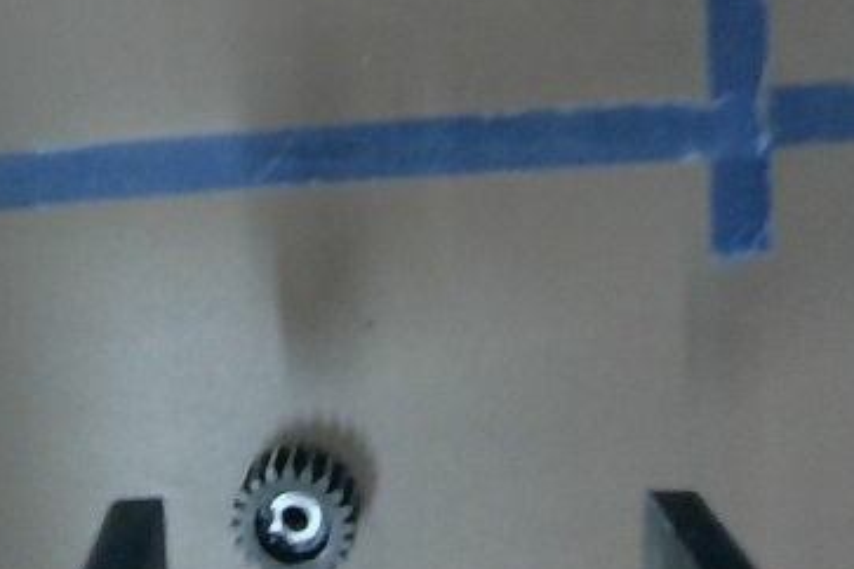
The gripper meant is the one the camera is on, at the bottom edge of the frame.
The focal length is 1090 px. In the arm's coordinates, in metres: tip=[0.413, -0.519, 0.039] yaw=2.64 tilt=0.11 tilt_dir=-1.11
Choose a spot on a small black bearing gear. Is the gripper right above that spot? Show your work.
Small black bearing gear: pixel (297, 501)
Going straight down, the gripper lands at: (405, 467)
Gap right in the picture ~ -0.019 m
Gap up in the picture ~ -0.006 m
Picture right, in the arm's axes = (cos(yaw), sin(yaw)) = (cos(2.64), sin(2.64)) = (-0.877, 0.481)
Picture up, in the arm's axes = (-sin(yaw), cos(yaw)) = (-0.481, -0.877)
Move = gap right * picture right + gap up * picture up = -0.019 * (-0.877, 0.481) + (-0.006) * (-0.481, -0.877) = (0.020, -0.004) m
Target = tip + move = (0.413, -0.519) + (0.020, -0.004) = (0.433, -0.523) m
Distance to move = sqrt(0.020**2 + (-0.004)**2) = 0.02040 m
Lined up (within 0.02 m)? 0.02040 >= 0.02, so no
